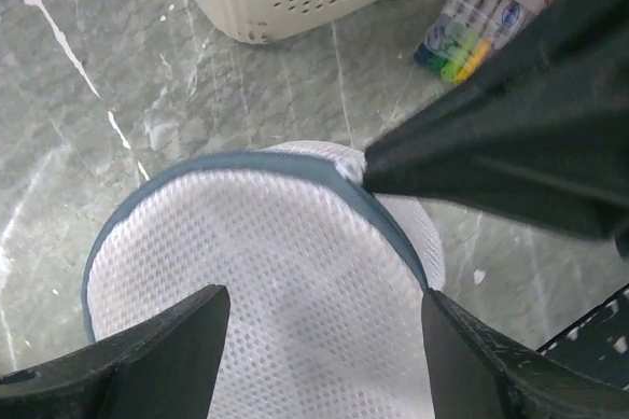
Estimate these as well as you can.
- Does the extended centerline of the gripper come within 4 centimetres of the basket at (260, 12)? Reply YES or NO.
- NO.
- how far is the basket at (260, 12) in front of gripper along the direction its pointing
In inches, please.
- 8.6 inches.
